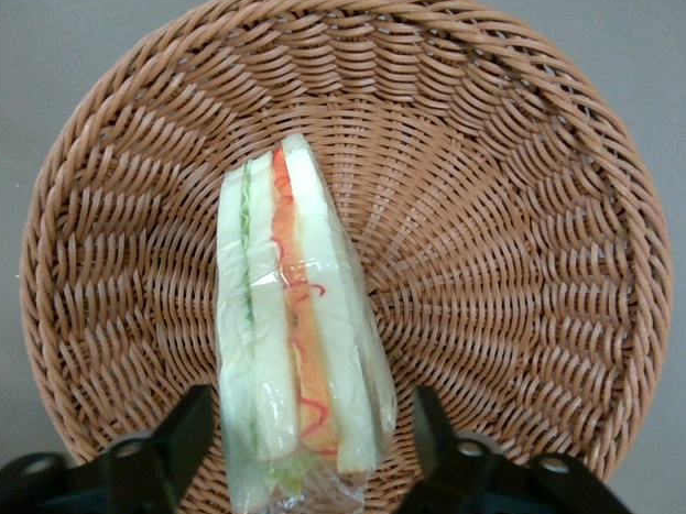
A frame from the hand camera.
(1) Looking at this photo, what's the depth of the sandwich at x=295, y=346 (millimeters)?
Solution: ~139 mm
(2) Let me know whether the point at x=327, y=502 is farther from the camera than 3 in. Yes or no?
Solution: yes
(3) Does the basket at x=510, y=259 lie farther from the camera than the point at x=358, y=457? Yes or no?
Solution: yes
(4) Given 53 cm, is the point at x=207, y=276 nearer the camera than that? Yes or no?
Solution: yes
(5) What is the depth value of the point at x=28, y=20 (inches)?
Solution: ~9.1 in
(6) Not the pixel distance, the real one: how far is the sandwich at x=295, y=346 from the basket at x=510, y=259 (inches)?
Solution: ~5.4 in
